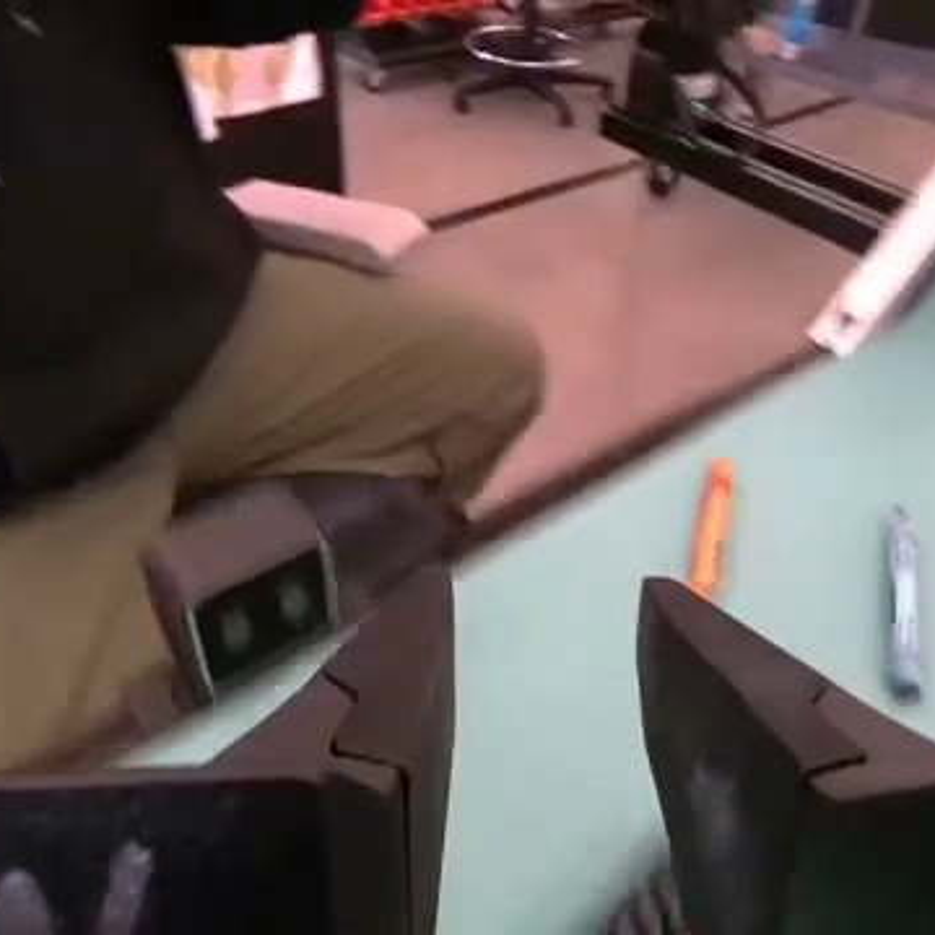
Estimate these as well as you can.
Compute the distance along the gripper's forward axis from the finger tips to the orange crayon. (Unit: inches) Just the number.
8.3
Tell me which way, left or right, the TCP should go for the orange crayon.
right
